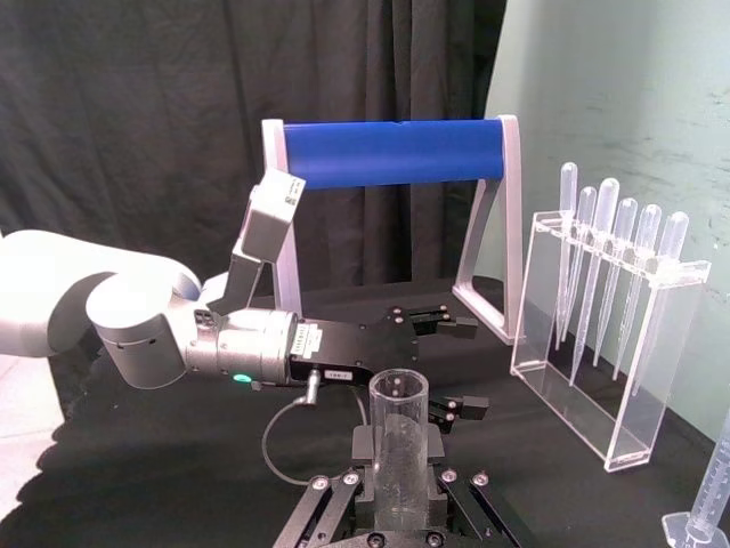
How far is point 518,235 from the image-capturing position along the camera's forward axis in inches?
21.81

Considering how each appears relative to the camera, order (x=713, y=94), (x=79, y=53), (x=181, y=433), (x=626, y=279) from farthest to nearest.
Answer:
(x=79, y=53) → (x=626, y=279) → (x=713, y=94) → (x=181, y=433)

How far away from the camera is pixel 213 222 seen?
1229 millimetres

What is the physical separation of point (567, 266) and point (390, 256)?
0.572 meters

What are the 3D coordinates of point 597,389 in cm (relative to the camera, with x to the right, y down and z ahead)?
(24.7, 11.8, 48.4)

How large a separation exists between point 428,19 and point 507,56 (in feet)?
1.717

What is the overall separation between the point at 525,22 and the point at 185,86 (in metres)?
0.841

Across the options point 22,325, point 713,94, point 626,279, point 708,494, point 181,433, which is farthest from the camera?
point 626,279

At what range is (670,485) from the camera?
1.219 feet

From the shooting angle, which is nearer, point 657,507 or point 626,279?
point 657,507

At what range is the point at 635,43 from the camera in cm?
77.1

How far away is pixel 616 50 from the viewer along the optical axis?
0.814m

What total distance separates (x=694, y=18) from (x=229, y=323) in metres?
0.799

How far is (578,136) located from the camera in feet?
3.065

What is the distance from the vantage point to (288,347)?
1.108 ft

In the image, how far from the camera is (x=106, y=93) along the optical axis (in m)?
1.095

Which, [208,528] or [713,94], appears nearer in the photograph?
[208,528]

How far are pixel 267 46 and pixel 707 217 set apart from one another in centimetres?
97.7

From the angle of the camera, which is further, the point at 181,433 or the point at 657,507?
the point at 181,433

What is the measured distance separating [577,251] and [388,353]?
8.69 inches

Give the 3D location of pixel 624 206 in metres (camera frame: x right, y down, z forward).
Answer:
(0.209, -0.062, 0.366)

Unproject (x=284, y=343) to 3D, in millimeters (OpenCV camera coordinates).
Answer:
(-63, 46, 336)

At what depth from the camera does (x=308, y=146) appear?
48.5 centimetres
